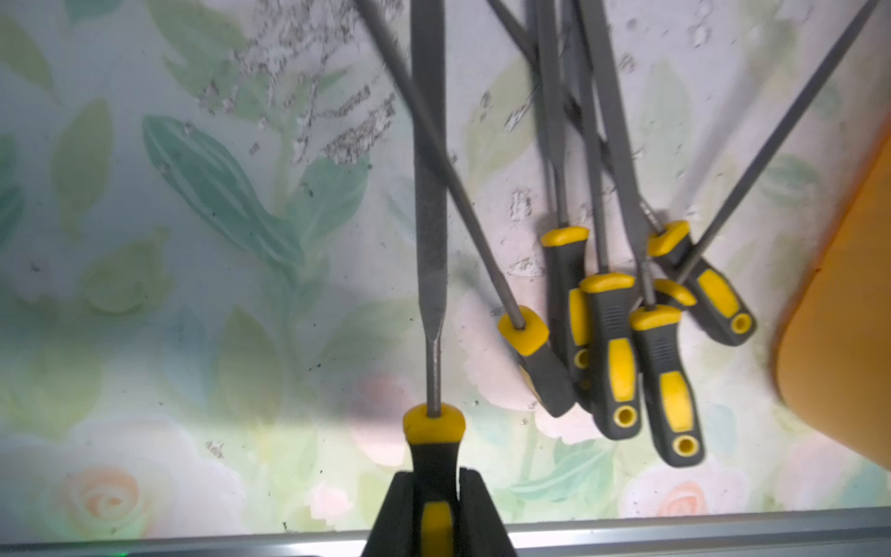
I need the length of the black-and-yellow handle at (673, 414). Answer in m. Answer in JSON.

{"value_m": 0.056}

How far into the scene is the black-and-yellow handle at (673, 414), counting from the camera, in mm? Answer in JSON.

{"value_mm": 116}

